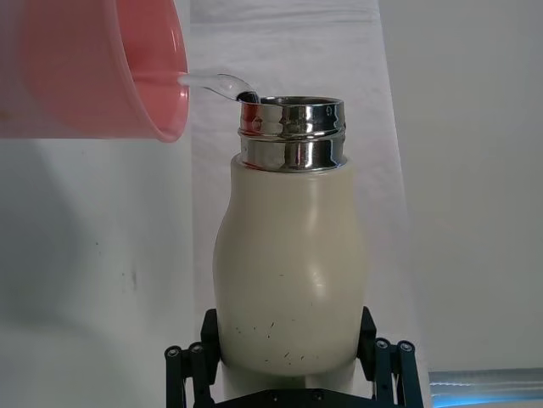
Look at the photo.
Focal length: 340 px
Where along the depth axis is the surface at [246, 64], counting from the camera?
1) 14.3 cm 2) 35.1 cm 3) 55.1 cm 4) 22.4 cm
3
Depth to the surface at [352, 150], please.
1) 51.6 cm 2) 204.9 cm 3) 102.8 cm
1
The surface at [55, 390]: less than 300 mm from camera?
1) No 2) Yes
2
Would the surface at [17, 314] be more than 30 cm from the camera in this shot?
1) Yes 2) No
2
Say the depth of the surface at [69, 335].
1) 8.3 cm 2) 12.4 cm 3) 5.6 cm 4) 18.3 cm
4
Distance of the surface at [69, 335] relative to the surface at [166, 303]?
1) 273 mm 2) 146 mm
2
